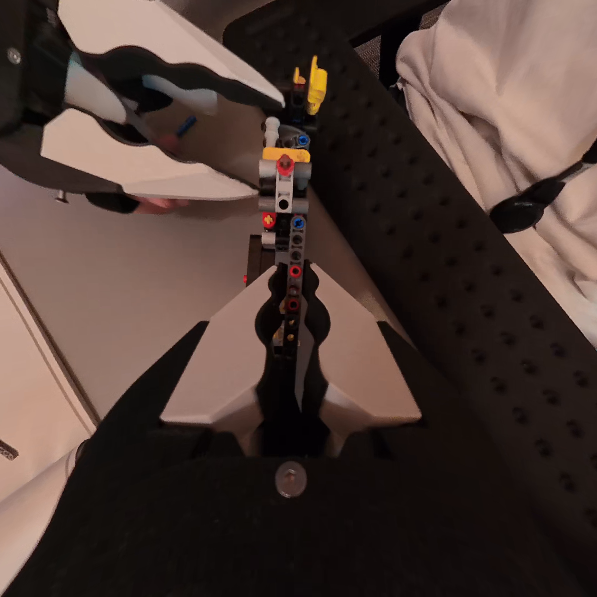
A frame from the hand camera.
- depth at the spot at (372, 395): 70 millimeters.
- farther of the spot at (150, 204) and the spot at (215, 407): The spot at (150, 204).
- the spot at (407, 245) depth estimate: 195 millimeters.
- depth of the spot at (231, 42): 244 millimeters.
